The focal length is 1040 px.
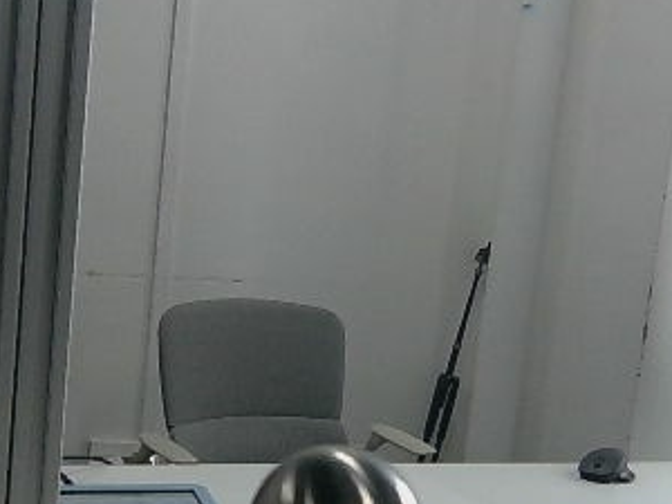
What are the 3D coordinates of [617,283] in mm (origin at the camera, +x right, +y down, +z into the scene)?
(652, 75, 2477)

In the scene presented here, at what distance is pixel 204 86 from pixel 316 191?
0.413m

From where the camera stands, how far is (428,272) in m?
2.981

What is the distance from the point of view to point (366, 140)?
2.861m

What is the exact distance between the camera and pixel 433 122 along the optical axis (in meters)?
2.934

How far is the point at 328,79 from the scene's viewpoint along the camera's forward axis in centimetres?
279.9

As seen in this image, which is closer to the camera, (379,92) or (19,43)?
(19,43)

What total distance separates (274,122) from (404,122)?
1.238 ft

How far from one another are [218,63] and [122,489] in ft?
5.530

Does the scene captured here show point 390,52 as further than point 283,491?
Yes

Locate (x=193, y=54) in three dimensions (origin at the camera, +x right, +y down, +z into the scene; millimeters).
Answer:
(-360, -497, 2647)

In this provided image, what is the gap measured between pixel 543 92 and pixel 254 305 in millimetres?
954

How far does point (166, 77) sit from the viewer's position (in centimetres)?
262.5

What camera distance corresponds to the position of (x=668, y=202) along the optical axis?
2371 millimetres

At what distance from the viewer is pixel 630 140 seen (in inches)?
97.26

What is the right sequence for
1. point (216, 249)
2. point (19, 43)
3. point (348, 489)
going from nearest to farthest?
1. point (348, 489)
2. point (19, 43)
3. point (216, 249)

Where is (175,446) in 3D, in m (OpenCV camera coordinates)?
(-0.303, 0.369, 1.941)

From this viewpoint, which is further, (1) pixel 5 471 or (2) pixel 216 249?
(2) pixel 216 249

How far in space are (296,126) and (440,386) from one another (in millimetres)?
853

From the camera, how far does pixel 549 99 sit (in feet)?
8.688

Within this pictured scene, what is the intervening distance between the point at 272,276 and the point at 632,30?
3.520 feet

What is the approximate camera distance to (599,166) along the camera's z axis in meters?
2.549

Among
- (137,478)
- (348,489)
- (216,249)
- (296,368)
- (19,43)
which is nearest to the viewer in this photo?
(348,489)
